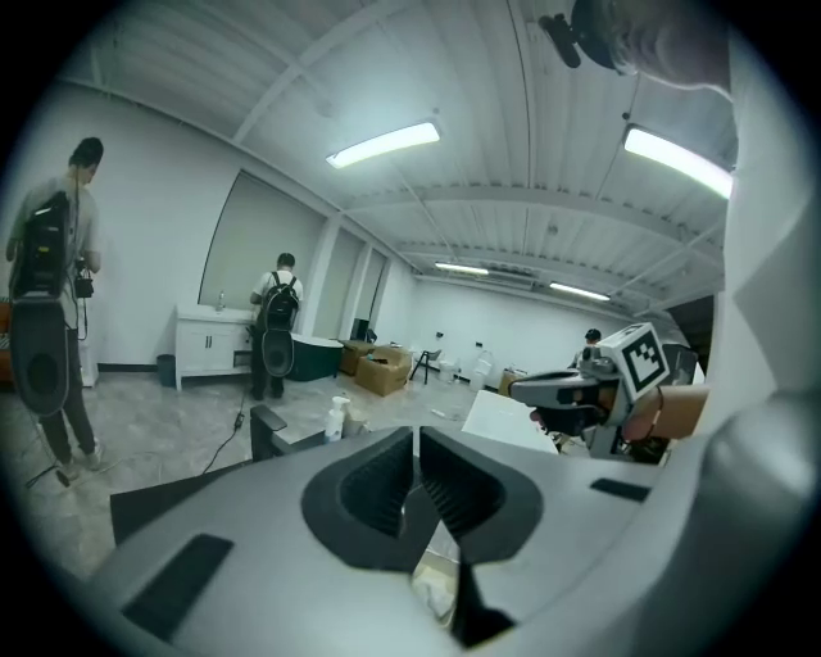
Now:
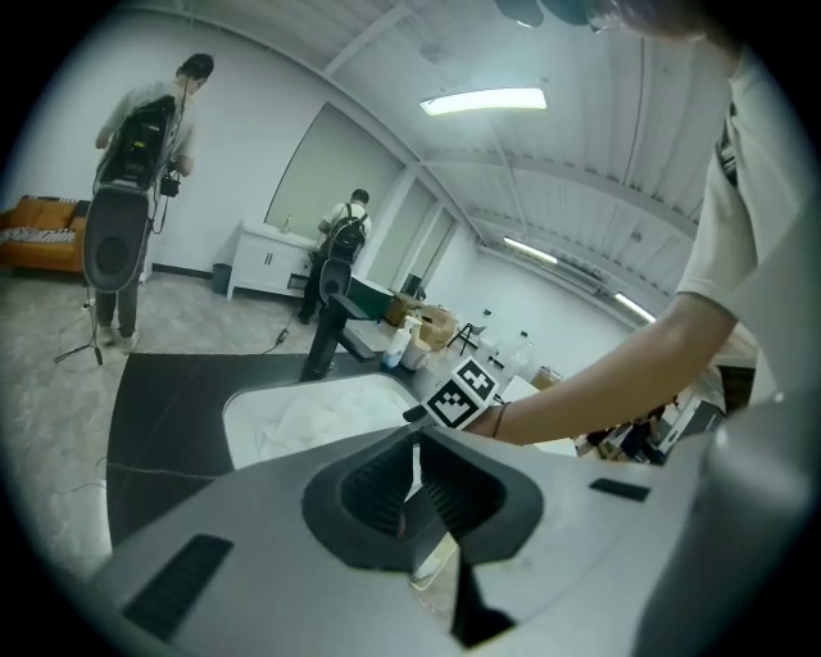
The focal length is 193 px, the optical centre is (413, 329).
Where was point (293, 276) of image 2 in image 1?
[236, 353]
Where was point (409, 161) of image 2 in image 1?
[330, 212]
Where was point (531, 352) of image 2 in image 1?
[491, 359]
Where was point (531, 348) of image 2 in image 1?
[490, 355]
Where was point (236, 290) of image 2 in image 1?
[184, 380]
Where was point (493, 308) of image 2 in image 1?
[443, 329]
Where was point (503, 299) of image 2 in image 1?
[450, 318]
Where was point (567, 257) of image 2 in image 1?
[497, 265]
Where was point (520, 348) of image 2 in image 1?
[479, 359]
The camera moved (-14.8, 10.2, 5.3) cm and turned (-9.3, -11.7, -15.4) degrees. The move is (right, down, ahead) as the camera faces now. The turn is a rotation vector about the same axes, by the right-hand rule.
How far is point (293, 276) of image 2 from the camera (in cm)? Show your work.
Same point in image 1: (236, 353)
Lens distortion: too large to triangulate
Depth ≈ 204.1 cm
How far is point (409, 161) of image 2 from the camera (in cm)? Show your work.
Same point in image 1: (330, 212)
Lens distortion: too large to triangulate
Depth ≈ 256.5 cm
